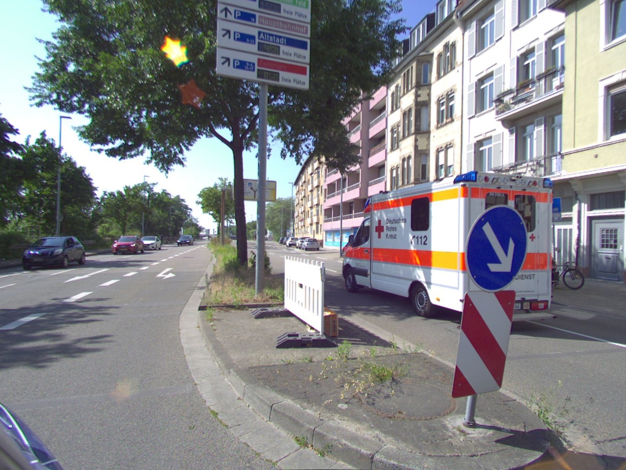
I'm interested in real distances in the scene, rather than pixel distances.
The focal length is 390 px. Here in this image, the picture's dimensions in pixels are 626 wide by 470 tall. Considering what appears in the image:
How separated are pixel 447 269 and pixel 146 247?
130 ft

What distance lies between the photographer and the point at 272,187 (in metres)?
41.8

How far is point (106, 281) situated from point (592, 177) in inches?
557

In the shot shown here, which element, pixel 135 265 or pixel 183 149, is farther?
pixel 135 265

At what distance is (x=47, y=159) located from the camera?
81.3 feet

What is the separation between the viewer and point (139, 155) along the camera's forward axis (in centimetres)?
1569

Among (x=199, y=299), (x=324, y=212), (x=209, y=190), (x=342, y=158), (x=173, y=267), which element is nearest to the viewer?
(x=199, y=299)

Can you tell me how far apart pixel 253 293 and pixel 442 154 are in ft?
65.8

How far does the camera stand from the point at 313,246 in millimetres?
44656

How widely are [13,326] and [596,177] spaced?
31.5 ft

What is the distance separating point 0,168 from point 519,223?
26.3 m

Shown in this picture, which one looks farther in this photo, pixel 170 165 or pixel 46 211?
pixel 46 211

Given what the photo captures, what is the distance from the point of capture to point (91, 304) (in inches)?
356

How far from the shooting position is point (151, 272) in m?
17.1

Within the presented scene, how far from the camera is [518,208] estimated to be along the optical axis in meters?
2.60

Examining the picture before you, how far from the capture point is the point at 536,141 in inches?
695

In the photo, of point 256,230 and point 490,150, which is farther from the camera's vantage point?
point 490,150

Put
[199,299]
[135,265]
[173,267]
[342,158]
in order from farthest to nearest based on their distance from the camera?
[135,265], [173,267], [342,158], [199,299]

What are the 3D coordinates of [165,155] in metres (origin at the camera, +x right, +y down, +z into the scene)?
(-6.16, -3.24, 16.58)

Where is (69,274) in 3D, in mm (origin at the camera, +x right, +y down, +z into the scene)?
(-9990, 1591, 16433)

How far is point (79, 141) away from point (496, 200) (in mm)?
16063

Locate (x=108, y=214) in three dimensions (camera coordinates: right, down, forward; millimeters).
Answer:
(-24285, -2351, 47366)

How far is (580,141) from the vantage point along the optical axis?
14.8 m
